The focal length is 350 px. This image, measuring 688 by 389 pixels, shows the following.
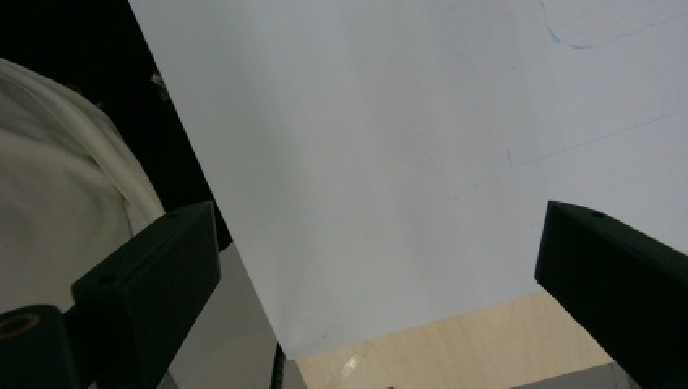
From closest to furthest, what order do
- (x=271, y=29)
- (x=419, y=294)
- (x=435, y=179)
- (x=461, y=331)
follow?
(x=271, y=29), (x=435, y=179), (x=419, y=294), (x=461, y=331)

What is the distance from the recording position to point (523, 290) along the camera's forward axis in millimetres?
394

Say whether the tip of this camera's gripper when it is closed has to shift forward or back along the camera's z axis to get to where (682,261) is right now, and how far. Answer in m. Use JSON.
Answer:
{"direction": "back", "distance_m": 0.045}

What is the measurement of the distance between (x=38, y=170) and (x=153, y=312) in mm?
478

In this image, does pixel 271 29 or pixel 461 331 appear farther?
pixel 461 331

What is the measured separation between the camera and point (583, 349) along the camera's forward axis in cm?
43.8

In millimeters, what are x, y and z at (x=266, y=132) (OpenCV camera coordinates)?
(-76, -64, 356)

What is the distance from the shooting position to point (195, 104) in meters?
0.349

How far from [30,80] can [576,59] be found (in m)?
0.644

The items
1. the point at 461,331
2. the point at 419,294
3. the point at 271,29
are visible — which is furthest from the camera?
the point at 461,331

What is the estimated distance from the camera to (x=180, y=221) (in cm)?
8.2

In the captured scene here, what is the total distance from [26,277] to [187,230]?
17.50 inches

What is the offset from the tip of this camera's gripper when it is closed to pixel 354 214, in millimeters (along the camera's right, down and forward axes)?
(4, 12, 263)

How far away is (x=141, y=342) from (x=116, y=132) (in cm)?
55.8

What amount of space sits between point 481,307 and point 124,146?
0.531 meters

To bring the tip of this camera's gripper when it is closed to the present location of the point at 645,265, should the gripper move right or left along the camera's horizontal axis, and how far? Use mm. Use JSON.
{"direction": "right", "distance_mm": 50}

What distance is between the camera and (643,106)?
0.347 meters

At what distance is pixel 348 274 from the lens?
0.392m

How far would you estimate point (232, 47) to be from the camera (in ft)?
1.104

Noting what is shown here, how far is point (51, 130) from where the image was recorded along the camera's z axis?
1.447 ft

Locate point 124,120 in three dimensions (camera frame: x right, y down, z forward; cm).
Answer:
(-35.2, -12.1, 56.4)

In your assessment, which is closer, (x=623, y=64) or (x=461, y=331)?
(x=623, y=64)

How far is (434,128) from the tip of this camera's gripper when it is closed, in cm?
26.6

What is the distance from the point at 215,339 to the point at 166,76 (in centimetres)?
108.5

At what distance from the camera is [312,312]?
0.404 m

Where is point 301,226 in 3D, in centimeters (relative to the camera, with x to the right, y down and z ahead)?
(-4.5, 3.3, 37.9)

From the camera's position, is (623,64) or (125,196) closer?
(623,64)
